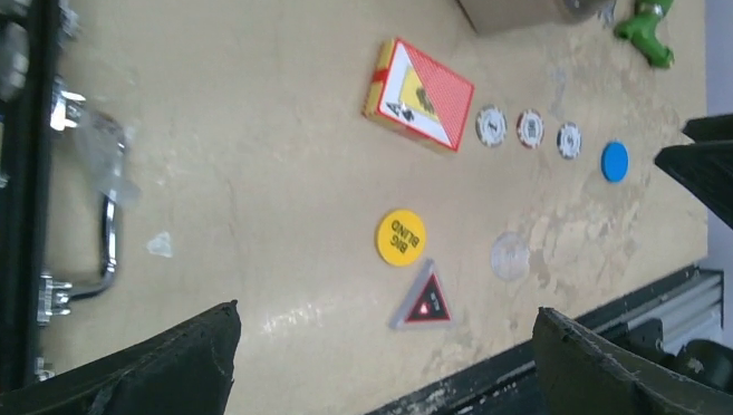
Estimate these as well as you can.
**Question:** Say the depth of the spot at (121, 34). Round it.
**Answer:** 32 centimeters

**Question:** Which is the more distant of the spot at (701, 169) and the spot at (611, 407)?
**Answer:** the spot at (701, 169)

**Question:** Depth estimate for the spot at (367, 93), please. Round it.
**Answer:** 40 centimeters

